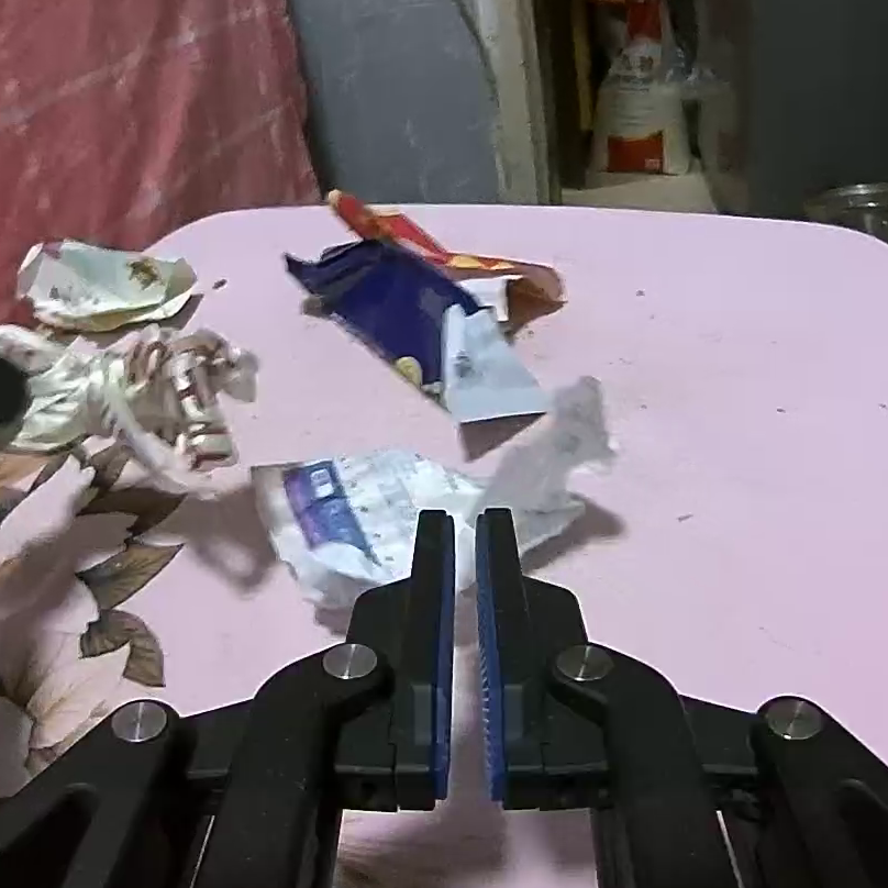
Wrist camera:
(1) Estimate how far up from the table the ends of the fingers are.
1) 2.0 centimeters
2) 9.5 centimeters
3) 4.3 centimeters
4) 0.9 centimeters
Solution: 3)
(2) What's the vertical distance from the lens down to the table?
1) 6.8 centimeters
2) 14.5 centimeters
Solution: 2)
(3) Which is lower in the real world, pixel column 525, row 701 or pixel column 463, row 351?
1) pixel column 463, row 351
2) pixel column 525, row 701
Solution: 1)
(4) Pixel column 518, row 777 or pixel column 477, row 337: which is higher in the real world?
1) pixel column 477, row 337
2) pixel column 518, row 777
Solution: 2)
